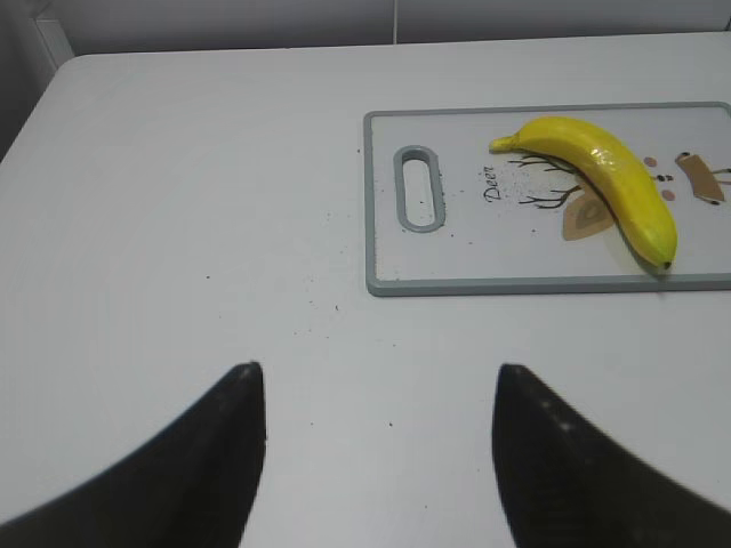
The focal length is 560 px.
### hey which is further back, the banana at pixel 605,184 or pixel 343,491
banana at pixel 605,184

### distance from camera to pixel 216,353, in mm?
391

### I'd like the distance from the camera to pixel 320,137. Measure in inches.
21.4

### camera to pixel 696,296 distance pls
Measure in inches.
16.3

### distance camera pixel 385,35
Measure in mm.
690

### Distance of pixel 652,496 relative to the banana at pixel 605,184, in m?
0.425

